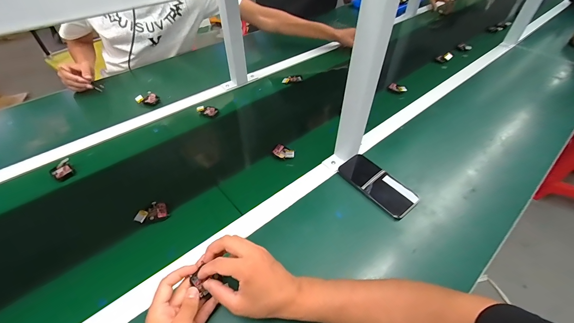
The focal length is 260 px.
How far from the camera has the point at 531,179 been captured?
25.07 inches

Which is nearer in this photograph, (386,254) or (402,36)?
(386,254)

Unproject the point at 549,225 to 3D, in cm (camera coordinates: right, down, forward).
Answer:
(119.7, 29.2, 120.3)

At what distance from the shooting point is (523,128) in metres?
0.71

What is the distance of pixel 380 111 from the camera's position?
838mm

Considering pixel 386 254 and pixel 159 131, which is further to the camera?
pixel 159 131

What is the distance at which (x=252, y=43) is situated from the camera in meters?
1.30

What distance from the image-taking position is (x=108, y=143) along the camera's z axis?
616 millimetres

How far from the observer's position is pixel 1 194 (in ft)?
1.80

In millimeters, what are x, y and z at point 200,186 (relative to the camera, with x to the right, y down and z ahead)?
(-359, 101, 1091)

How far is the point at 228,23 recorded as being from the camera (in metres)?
0.68

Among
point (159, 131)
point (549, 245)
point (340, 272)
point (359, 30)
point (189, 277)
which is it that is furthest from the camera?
point (549, 245)

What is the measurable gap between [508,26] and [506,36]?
0.105ft

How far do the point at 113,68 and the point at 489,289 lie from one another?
5.295ft

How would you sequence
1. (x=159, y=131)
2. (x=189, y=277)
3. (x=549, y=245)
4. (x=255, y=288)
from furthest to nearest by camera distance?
1. (x=549, y=245)
2. (x=159, y=131)
3. (x=189, y=277)
4. (x=255, y=288)

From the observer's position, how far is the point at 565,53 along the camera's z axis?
81.3cm

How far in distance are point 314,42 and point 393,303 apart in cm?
99.6

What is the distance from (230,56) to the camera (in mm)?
750

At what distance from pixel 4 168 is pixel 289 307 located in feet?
2.23

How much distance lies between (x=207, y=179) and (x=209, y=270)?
819mm

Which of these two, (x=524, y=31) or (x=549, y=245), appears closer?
(x=524, y=31)

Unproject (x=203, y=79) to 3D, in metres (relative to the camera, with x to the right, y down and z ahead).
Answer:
(-0.345, -0.339, 1.092)

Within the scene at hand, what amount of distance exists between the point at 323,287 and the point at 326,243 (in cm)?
13.2
